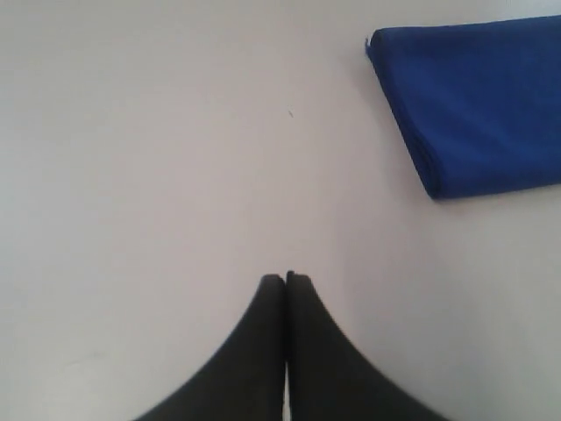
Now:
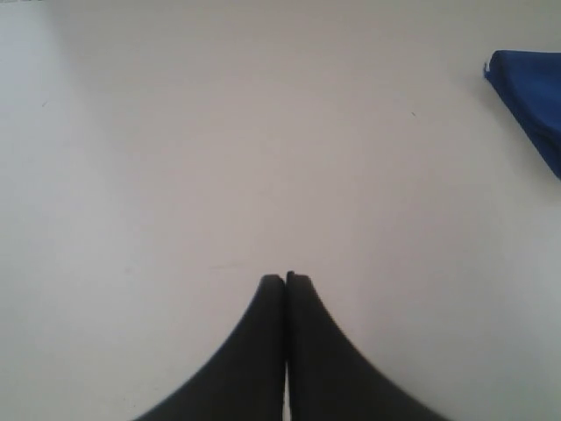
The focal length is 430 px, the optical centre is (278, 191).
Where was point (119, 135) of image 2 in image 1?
out of view
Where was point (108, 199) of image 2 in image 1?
out of view
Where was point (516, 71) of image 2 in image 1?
[396, 57]
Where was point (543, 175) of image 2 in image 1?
[414, 192]
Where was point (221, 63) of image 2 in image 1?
[63, 39]
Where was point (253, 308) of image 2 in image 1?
on the gripper
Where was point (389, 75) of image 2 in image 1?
[268, 55]
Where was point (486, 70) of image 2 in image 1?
[368, 46]
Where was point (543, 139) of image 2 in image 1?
[416, 149]
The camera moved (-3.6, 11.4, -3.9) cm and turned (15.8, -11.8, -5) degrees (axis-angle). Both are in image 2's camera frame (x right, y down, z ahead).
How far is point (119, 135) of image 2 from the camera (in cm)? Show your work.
Same point in image 1: out of view, so can't triangulate
Depth ~ 40.0 cm
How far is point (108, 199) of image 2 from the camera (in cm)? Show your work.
Same point in image 1: out of view, so can't triangulate
Depth ~ 33.7 cm
